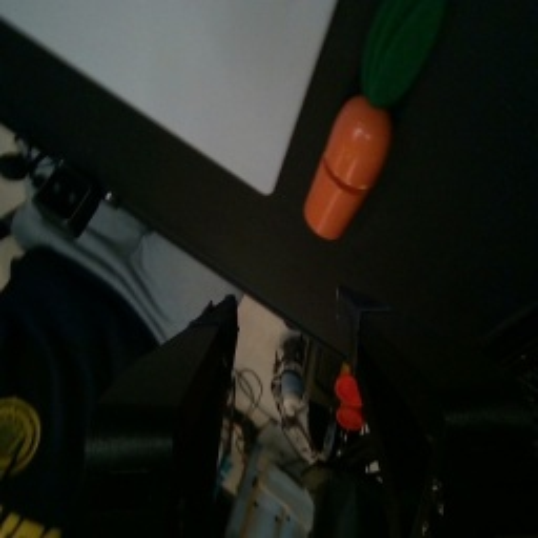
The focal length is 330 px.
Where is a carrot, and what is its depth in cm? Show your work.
Pixel: (347, 164)
Opposite edges: (323, 159), (375, 181)
Span in pixels = sqrt((375 - 323)^2 + (181 - 159)^2) = 56 px
Actual span ≈ 3.5 cm
Depth = focal length * actual span / span in pixels = 330 * 3.5 / 56 = 20.6 cm
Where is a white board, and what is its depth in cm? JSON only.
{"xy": [190, 64], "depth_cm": 22.5}
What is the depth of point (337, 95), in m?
0.21
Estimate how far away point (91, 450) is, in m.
0.07
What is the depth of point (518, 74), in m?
0.18
